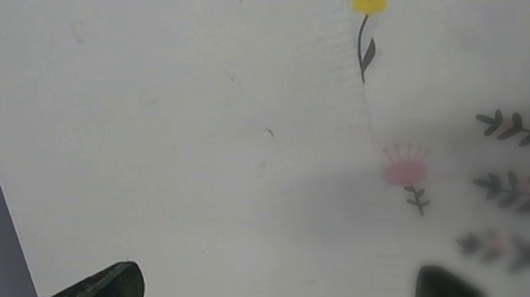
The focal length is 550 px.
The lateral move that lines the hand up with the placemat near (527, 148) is 8.2 cm to the right.
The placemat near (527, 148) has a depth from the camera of 18.3 cm.
